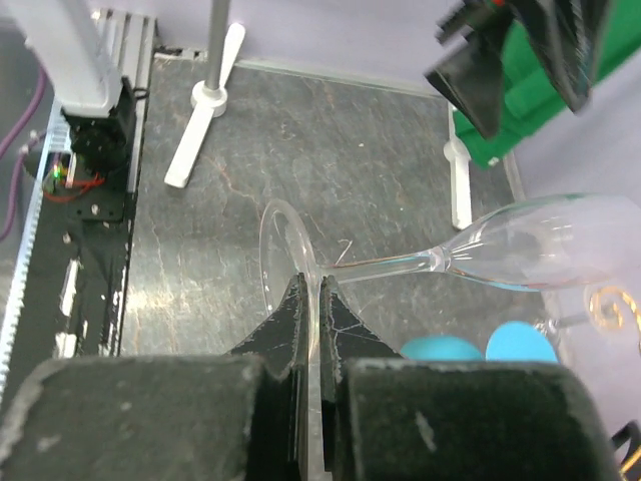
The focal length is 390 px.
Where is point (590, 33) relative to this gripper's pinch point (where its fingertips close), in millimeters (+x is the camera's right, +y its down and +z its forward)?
(171, -147, 93)

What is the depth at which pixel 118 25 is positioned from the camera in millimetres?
681

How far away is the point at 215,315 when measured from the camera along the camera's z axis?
1.766 feet

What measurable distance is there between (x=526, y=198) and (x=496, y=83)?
0.527 meters

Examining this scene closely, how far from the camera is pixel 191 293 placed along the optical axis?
21.28 inches

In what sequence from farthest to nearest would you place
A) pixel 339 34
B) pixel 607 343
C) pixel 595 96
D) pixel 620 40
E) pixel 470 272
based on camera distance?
pixel 339 34 > pixel 595 96 > pixel 607 343 > pixel 620 40 > pixel 470 272

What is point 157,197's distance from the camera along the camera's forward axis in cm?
58.0

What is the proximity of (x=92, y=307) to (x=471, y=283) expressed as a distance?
1.923 feet

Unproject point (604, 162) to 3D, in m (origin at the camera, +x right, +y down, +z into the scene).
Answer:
(0.464, -0.129, 0.631)

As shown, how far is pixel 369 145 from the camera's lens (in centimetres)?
73.7

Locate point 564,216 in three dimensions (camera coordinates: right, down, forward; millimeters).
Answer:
(123, -12, 195)

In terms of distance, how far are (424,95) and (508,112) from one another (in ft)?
0.890

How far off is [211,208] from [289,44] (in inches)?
16.01

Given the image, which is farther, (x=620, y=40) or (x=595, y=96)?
(x=595, y=96)

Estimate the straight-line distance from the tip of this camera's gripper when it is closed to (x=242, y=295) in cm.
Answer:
42.9

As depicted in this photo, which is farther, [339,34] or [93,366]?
[339,34]

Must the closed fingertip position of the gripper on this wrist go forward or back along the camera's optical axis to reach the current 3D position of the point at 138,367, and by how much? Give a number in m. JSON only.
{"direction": "back", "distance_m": 0.116}

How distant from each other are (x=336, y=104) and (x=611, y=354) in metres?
0.627

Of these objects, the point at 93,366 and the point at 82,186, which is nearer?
the point at 93,366

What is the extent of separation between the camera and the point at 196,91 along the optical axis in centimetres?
64.0

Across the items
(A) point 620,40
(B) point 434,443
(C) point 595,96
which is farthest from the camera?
(C) point 595,96

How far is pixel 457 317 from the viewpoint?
64.7 centimetres

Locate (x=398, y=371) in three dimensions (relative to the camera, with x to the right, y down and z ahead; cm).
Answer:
(0.7, 1.1, 3.4)

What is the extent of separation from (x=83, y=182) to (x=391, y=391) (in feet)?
2.022

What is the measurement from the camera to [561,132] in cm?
71.5

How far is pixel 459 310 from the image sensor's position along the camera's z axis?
2.142 ft

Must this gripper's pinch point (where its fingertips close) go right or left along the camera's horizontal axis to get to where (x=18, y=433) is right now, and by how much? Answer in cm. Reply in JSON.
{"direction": "left", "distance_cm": 2.2}
